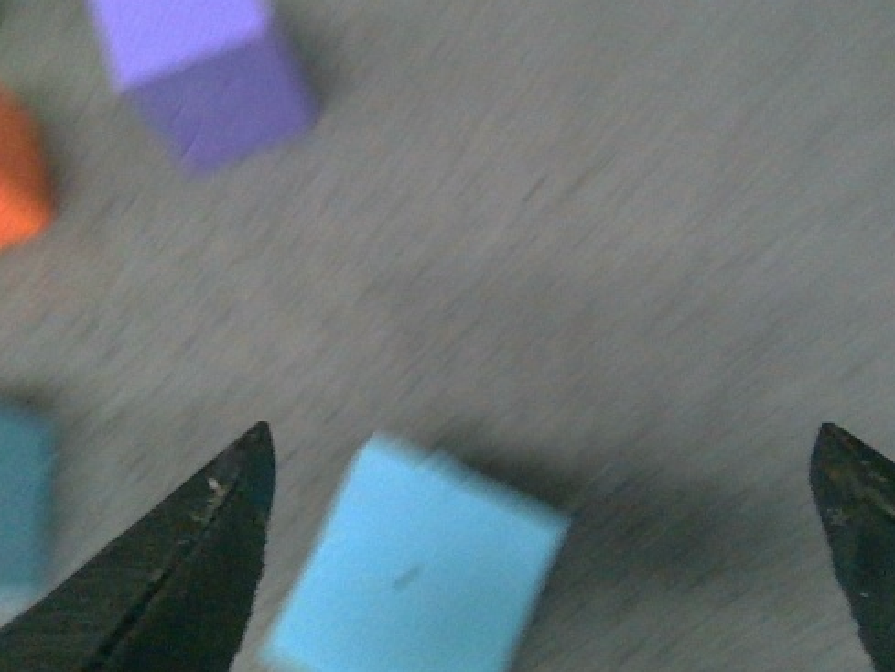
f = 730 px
Vertical TCP aim correction toward the plain blue block seen at (425, 519) (wrist cam) = Down.
the purple block seen at (198, 50) gripper-relative location = Left 0.112 m, up 0.007 m and forward 0.207 m.
end effector to the plain blue block seen at (425, 519) axial = 0.069 m.
the plain blue block seen at (425, 519) L/R of the jaws = Left.
